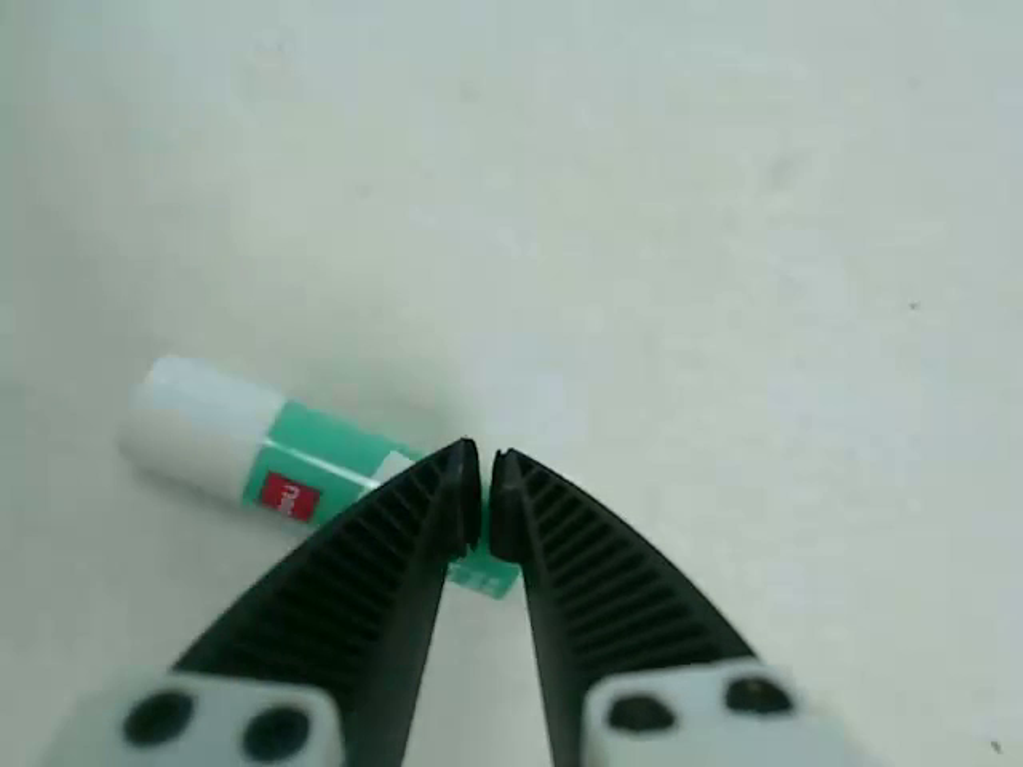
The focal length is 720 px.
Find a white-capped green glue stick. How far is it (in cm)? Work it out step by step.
Pixel: (211, 430)
Edges: (245, 503), (287, 399)
Apparent size = sqrt((287 - 245)^2 + (503 - 399)^2) = 112 px
True size: about 2.1 cm
Distance = focal length * true size / apparent size = 720 * 2.1 / 112 = 13.5 cm
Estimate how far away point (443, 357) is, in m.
0.153
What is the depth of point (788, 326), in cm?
16.0
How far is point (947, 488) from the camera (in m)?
0.166
